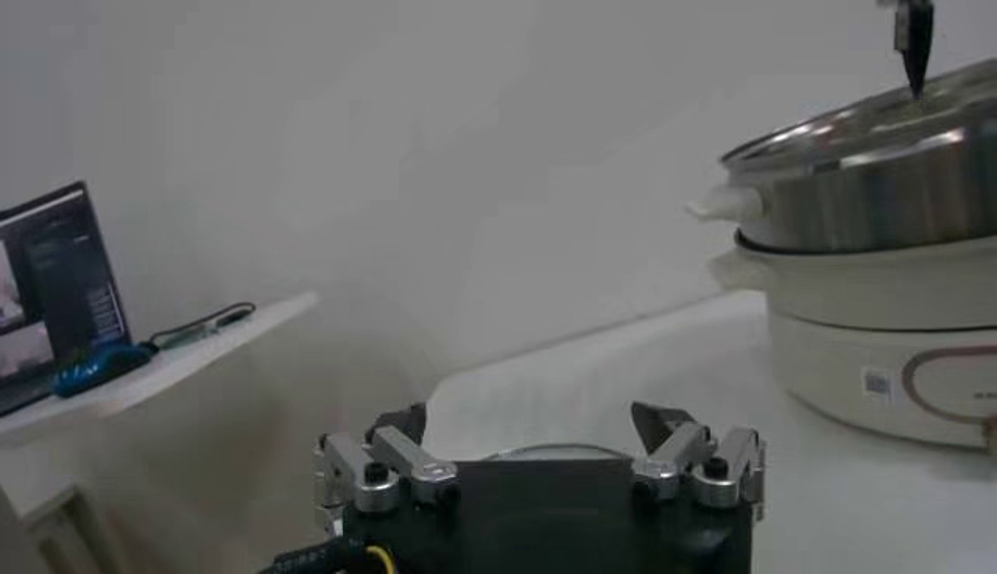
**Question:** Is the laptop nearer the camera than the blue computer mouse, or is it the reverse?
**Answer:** The blue computer mouse

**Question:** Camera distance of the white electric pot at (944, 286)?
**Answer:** ~297 mm

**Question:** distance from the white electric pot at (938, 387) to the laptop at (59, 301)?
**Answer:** ~967 mm

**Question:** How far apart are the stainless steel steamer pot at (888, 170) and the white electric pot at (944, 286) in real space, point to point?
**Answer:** ~76 mm

